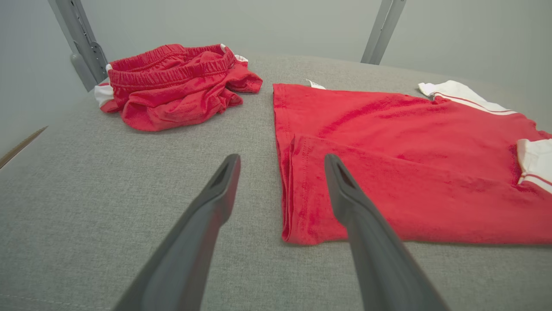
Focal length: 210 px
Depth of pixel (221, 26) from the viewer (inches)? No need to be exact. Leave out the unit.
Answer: 28
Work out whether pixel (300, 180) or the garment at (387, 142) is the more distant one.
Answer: garment at (387, 142)
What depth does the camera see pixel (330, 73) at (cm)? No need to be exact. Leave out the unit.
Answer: 40
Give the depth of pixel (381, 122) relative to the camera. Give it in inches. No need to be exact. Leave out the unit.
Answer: 11
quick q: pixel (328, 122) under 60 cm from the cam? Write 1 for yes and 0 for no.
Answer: 1
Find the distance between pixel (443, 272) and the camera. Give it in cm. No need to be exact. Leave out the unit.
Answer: 18
